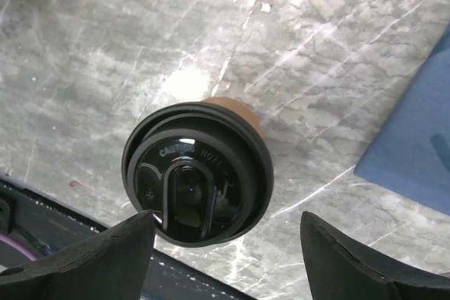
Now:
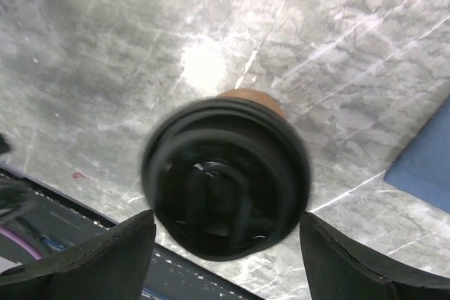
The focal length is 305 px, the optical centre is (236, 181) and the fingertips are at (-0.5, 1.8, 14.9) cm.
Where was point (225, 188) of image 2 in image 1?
[194, 182]
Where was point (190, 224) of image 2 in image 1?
[165, 215]
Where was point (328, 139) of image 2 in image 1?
[299, 137]
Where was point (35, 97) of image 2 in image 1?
[34, 112]
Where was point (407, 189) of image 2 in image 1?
[376, 181]
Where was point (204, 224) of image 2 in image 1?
[178, 215]
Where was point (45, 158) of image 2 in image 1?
[44, 168]
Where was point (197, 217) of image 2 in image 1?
[172, 208]
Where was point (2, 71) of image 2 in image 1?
[4, 90]
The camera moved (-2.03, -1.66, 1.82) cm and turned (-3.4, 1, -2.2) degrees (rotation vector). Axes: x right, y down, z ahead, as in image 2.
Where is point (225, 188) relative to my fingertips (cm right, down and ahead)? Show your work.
Match in image 1: (194, 182)
Lens distortion: small
Without the rotation = (194, 182) rotated by (3.4, -1, 2.2) degrees = (189, 162)
Disparity in x = 189 - 225 = -36 px
Pixels from centre = 189 - 236 = -47 px
Depth = (focal length × move right - pixels from centre × move ahead) / disparity = (305 × (-2.03) - (-47) × 1.82) / (-36) = (-619.15 - (-85.54)) / (-36) = -533.61 / (-36) = 14.8 cm
Right of the camera = (x - centre x) × depth / focal length = (225 - 236) × 14.8 / 305 = -0.5 cm
Down from the camera = (y - centre y) × depth / focal length = (188 - 181) × 14.8 / 305 = 0.3 cm
From the fingertips = (right, down, depth) - fingertips = (-0.5, 0.3, 14.8) - (-0.5, 1.8, 14.9) = (0.0, -1.5, -0.1) cm
If I closed now, would that point be between the fingertips? maybe
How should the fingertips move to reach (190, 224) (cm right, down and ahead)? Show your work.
Match in image 1: (165, 215)
Lens distortion: small
Without the rotation = (165, 215) rotated by (3.4, -1, 2.2) degrees = (159, 194)
Disparity in x = 159 - 190 = -31 px
Pixels from centre = 159 - 236 = -77 px
Depth = (focal length × move right - pixels from centre × move ahead) / disparity = (305 × (-2.03) - (-77) × 1.82) / (-31) = (-619.15 - (-140.14)) / (-31) = -479.01 / (-31) = 15.5 cm
Right of the camera = (x - centre x) × depth / focal length = (190 - 236) × 15.5 / 305 = -2.3 cm
Down from the camera = (y - centre y) × depth / focal length = (224 - 181) × 15.5 / 305 = 2.2 cm
From the fingertips = (right, down, depth) - fingertips = (-2.3, 2.2, 15.5) - (-0.5, 1.8, 14.9) = (-1.8, 0.4, 0.6) cm
If I closed now, would that point be between the fingertips? yes
